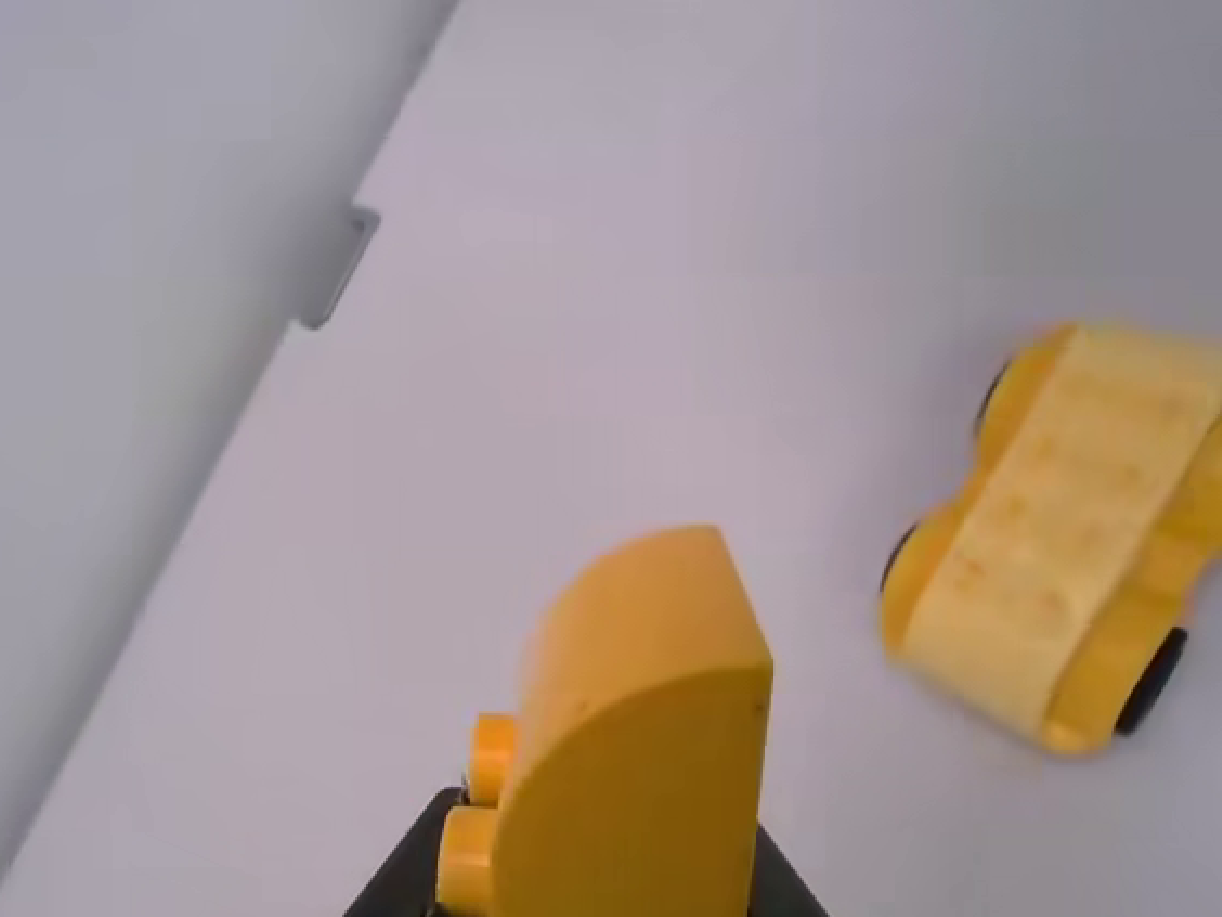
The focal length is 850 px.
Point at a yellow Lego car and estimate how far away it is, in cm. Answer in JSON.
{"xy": [1036, 595], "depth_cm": 17.6}
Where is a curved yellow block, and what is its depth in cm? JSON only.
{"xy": [622, 846], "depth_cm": 6.5}
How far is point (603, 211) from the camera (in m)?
0.333
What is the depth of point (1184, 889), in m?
0.181
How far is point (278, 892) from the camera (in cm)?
33.3
